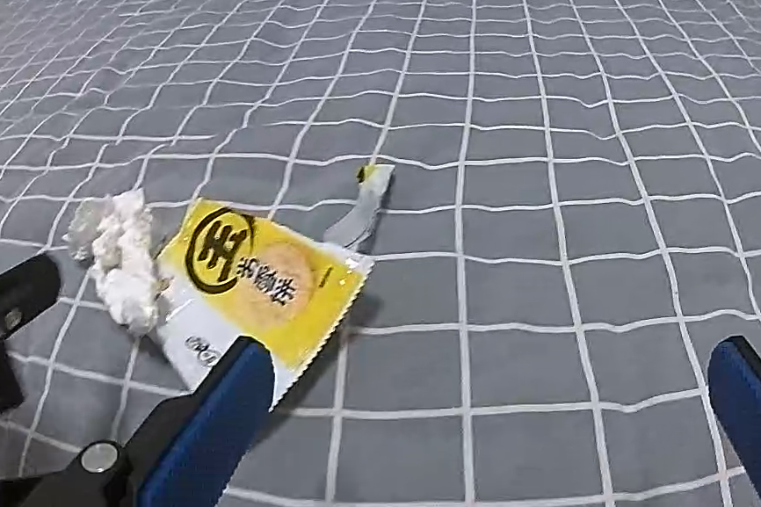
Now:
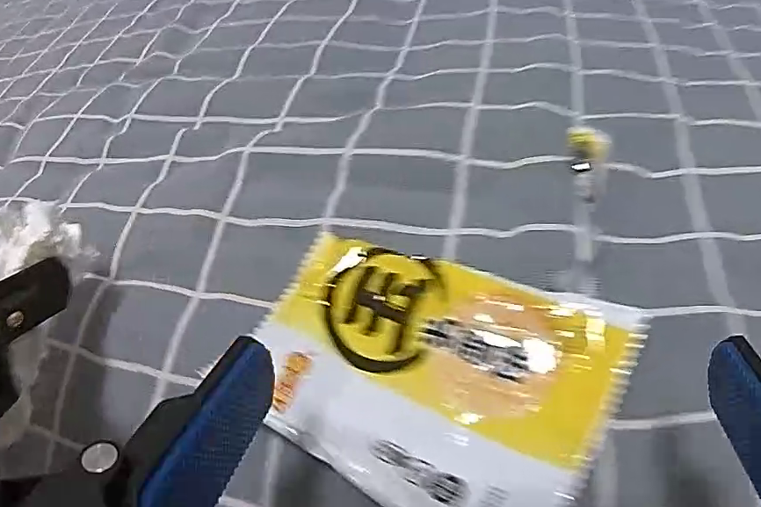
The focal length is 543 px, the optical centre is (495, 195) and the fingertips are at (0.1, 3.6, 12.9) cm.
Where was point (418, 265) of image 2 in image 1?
[243, 220]
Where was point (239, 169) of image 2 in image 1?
[141, 170]
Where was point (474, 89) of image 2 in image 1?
[314, 111]
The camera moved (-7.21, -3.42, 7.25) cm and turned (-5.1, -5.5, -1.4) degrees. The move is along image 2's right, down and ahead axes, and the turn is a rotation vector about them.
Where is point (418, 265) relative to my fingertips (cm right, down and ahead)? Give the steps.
In image 1: (243, 220)
Lens distortion: too large to triangulate
Depth ≈ 16.7 cm
Right of the camera = (x - centre x) · depth / focal length = (418 - 495) · 16.7 / 543 = -2.4 cm
Down from the camera = (y - centre y) · depth / focal length = (265 - 195) · 16.7 / 543 = 2.2 cm
From the fingertips = (right, down, depth) - fingertips = (-2.4, 2.2, 16.7) - (0.1, 3.6, 12.9) = (-2.5, -1.4, 3.8) cm
Between the fingers? no
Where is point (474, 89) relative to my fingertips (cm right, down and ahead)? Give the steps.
In image 1: (314, 111)
Lens distortion: too large to triangulate
Depth ≈ 26.8 cm
Right of the camera = (x - centre x) · depth / focal length = (474 - 495) · 26.8 / 543 = -1.0 cm
Down from the camera = (y - centre y) · depth / focal length = (89 - 195) · 26.8 / 543 = -5.2 cm
From the fingertips = (right, down, depth) - fingertips = (-1.0, -5.2, 26.8) - (0.1, 3.6, 12.9) = (-1.1, -8.8, 13.9) cm
Between the fingers? no
